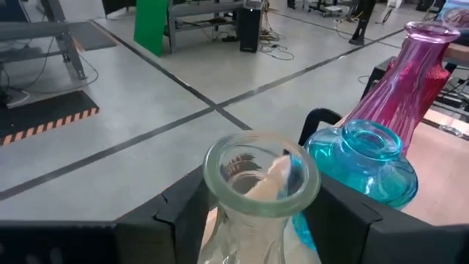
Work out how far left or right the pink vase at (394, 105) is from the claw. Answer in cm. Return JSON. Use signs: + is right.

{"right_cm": 12.1}

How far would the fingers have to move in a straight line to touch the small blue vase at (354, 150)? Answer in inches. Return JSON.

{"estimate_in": 2.5}

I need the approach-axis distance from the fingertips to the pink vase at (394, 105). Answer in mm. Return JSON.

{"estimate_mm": 96}

